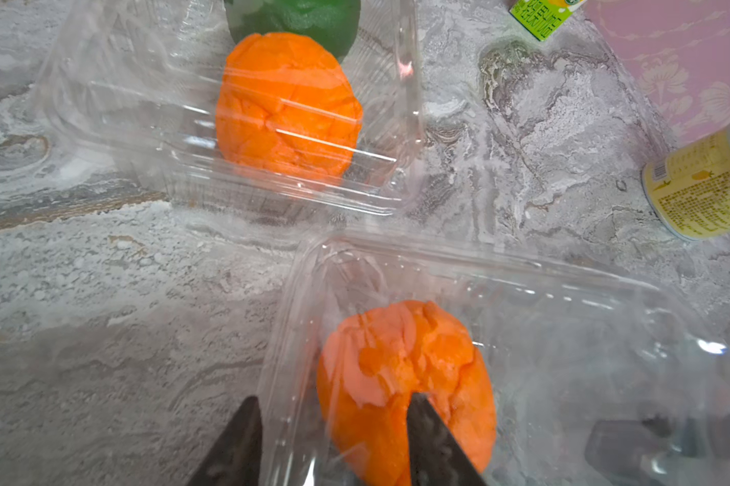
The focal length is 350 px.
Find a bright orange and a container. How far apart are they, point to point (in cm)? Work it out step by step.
Bright orange: at (399, 350), depth ≈ 12.0 cm
Container: at (133, 69), depth ≈ 17.7 cm
Difference in the image plane ≈ 17.1 cm
Depth difference = 17.7 − 12.0 = 5.7 cm
Total distance = √(difference in the image plane² + depth difference²) = √(17.1² + 5.7²) = 18.0 cm
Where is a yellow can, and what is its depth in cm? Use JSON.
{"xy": [726, 184], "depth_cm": 25.8}
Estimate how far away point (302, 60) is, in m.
0.140
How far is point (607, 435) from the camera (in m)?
0.198
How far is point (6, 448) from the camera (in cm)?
11.4
